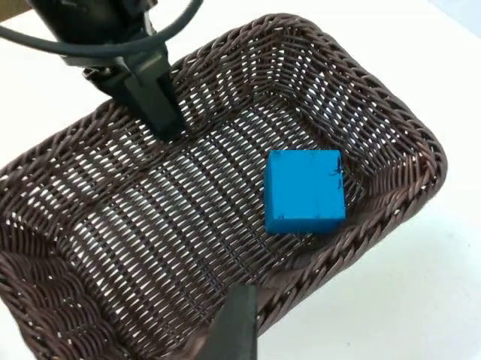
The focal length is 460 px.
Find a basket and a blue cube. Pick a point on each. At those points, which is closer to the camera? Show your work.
Basket: at (131, 230), depth: about 45.2 cm
Blue cube: at (303, 179), depth: about 38.4 cm
Comparison: 38.4 < 45.2
Closer: blue cube
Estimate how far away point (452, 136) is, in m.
0.546
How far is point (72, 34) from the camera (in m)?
0.278
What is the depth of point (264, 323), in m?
0.283
